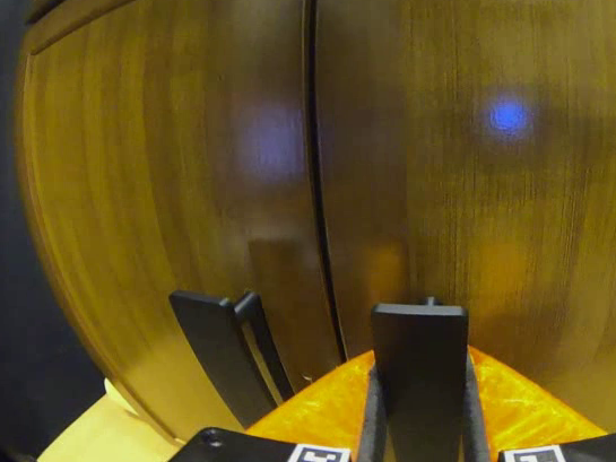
The spot at pixel x=387, y=240 lies at roughly 12.8 centimetres from the camera.
The distance from the camera to the spot at pixel x=296, y=354 exceeds that to the spot at pixel x=189, y=150 by 2.3 centimetres.
The estimated depth of the spot at pixel x=535, y=185 from the camera is 10.1 centimetres.
